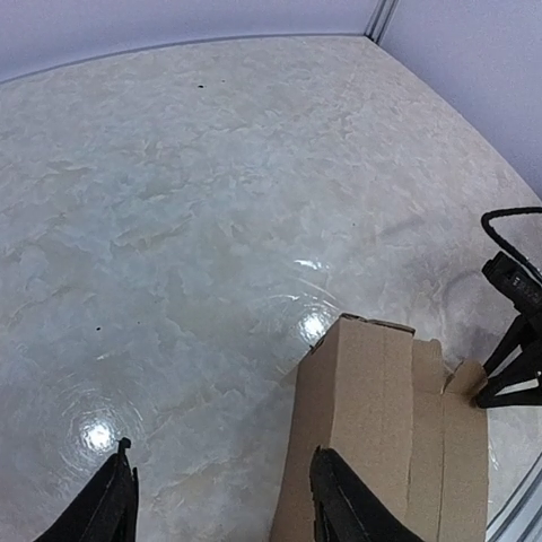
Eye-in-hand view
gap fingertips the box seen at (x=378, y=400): 136 mm
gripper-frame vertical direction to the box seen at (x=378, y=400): down
